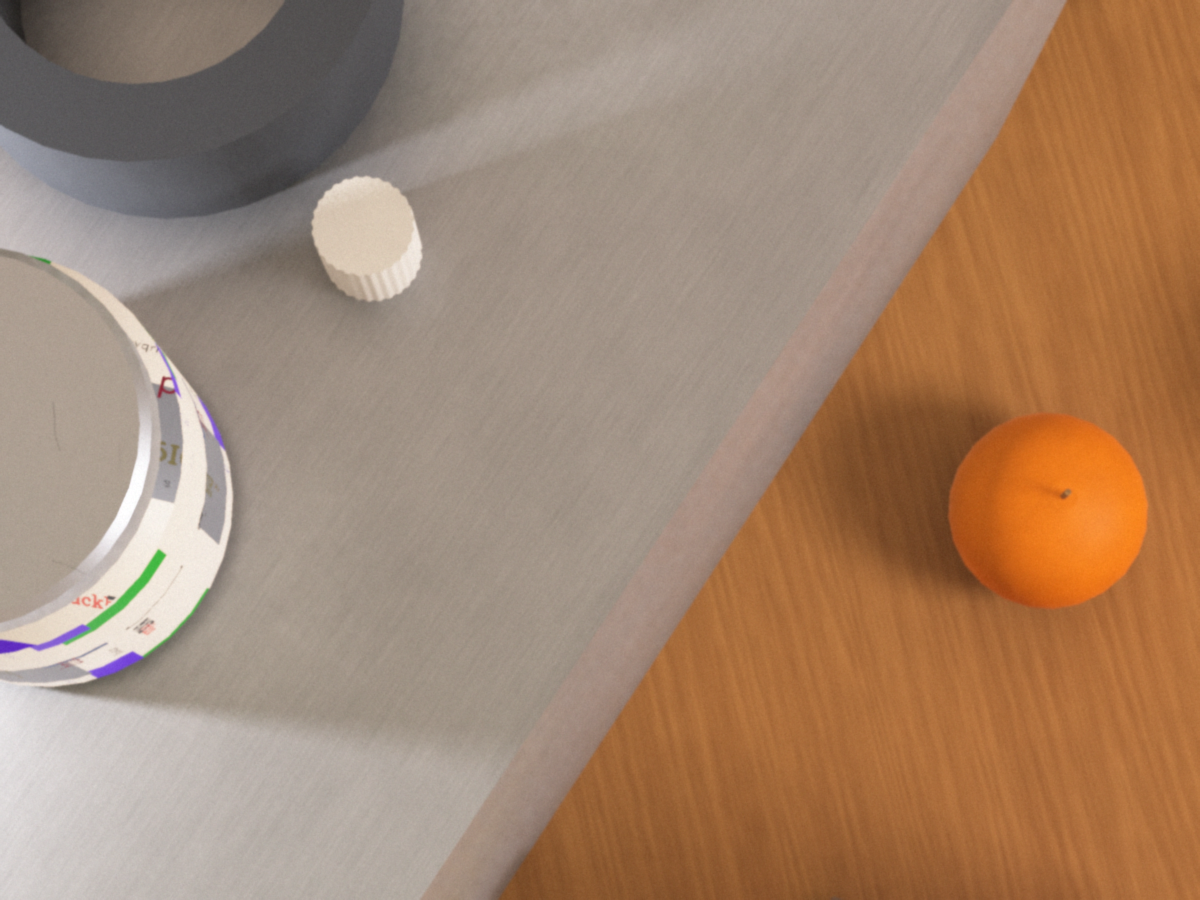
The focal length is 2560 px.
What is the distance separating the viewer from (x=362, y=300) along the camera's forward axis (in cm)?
61.4

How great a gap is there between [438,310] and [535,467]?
0.045 m

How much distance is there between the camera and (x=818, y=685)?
1.020 metres

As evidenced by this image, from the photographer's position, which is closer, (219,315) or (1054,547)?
(219,315)

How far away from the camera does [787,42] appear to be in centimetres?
62.5

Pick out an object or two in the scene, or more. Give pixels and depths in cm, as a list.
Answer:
- cap (367,238): 59.0 cm

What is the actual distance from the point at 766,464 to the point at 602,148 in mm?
295

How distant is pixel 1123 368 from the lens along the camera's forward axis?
1.042 metres

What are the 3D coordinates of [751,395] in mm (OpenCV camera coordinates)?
(36, -13, 610)

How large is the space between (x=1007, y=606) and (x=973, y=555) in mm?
52

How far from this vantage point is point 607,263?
61.6 centimetres

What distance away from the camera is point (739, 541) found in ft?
3.379

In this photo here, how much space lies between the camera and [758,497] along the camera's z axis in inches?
39.69

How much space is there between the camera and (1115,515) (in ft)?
3.168

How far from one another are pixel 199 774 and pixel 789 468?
0.477 m

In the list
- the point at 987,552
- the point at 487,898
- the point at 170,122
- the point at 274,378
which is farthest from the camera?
the point at 987,552

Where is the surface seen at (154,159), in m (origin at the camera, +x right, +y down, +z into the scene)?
(-0.099, -0.065, 0.570)

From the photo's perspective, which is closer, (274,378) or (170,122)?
(170,122)
